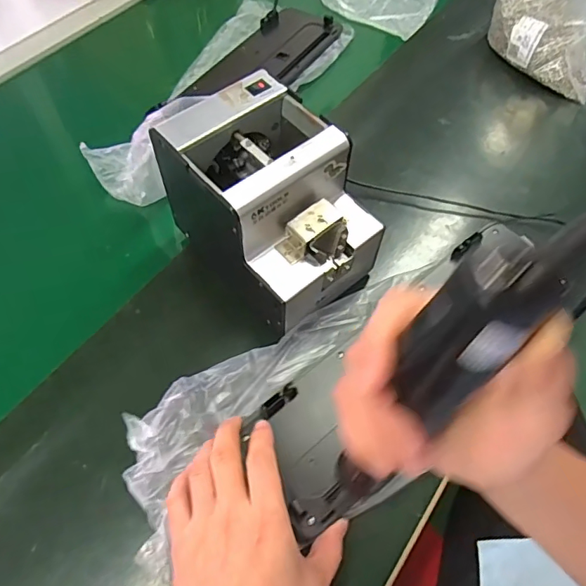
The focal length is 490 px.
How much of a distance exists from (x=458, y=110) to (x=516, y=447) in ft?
1.781

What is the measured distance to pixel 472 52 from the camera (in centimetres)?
73.2

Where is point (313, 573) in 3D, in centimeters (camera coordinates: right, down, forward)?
(1.4, 19.4, 33.8)

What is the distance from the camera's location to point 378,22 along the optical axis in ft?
2.493

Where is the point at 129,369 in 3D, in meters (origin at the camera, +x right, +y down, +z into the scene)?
(-0.152, 0.071, 0.455)

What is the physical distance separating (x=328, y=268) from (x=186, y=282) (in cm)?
16.0

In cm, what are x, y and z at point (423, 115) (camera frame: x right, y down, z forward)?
(17.2, -23.5, 64.7)

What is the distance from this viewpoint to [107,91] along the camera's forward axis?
1208 millimetres

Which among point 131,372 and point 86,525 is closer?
point 86,525

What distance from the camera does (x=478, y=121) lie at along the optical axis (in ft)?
2.154

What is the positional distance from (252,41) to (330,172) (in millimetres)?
401

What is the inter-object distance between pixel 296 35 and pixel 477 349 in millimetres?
662

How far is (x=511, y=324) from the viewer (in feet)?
0.612

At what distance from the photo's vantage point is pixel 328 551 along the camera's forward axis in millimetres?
359

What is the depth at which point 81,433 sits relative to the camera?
42.5 centimetres

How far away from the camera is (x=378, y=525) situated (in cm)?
39.4

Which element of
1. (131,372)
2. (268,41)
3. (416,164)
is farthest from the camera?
(268,41)

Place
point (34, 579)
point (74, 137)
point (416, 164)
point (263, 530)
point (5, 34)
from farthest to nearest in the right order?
1. point (74, 137)
2. point (5, 34)
3. point (416, 164)
4. point (34, 579)
5. point (263, 530)

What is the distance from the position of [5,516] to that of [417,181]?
52.3cm

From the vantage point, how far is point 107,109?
4.019 ft

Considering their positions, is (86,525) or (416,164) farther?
(416,164)
